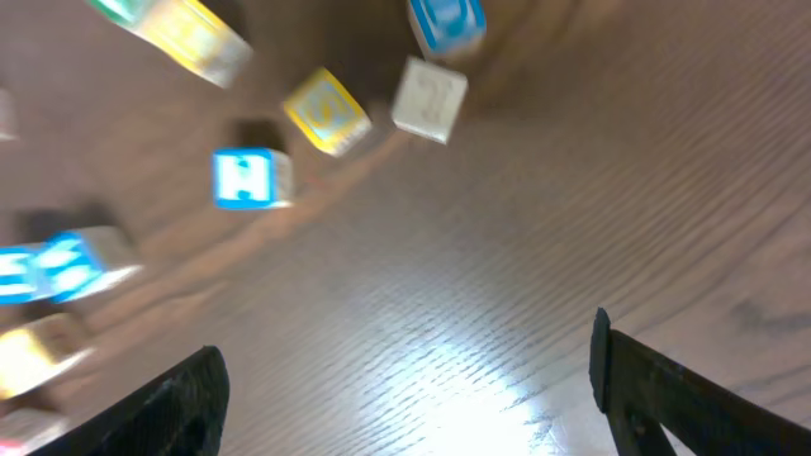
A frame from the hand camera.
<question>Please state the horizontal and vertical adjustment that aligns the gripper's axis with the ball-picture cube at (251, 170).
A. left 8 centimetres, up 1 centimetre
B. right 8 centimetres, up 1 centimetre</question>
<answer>A</answer>
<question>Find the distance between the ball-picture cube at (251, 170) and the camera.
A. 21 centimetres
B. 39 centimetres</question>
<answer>A</answer>
